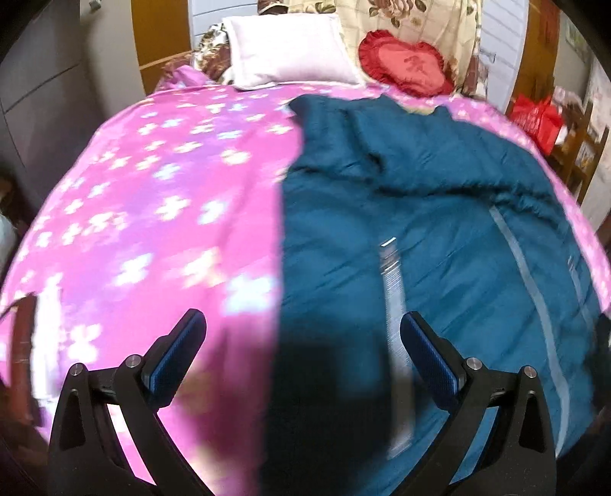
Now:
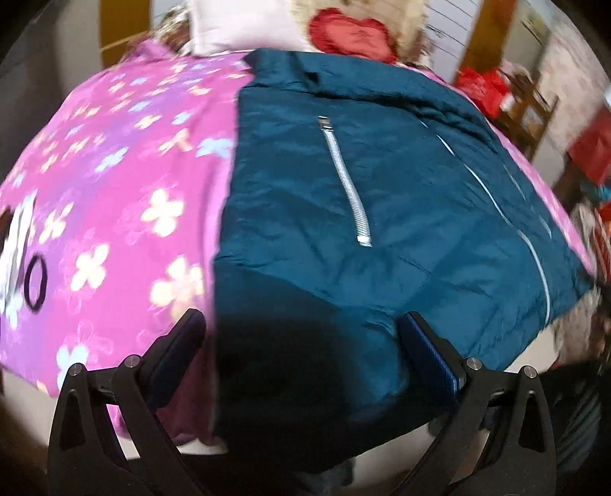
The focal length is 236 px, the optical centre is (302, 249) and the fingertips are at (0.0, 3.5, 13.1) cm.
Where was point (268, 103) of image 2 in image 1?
[318, 206]
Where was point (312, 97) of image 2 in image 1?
[372, 194]
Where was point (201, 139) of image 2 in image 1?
[234, 273]
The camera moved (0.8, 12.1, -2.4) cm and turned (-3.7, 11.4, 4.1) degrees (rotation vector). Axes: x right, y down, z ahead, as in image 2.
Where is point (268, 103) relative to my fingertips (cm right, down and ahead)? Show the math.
Match in image 1: (318, 206)
Lens distortion: too large to triangulate
Depth by eye: about 22.1 cm
Right of the camera: about -3.7 cm
Down from the camera: about -16.2 cm
Offset = (right, down, depth) - fingertips = (-3.7, -16.2, 22.1) - (0.0, 3.5, 13.1) = (-3.7, -19.7, 9.0) cm
Between the fingers? no
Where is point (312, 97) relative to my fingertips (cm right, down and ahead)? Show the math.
Match in image 1: (372, 194)
Lens distortion: too large to triangulate
Depth by eye: about 25.3 cm
Right of the camera: about 1.3 cm
Down from the camera: about -19.3 cm
Offset = (right, down, depth) - fingertips = (1.3, -19.3, 25.3) - (0.0, 3.5, 13.1) = (1.3, -22.8, 12.2) cm
Between the fingers? no
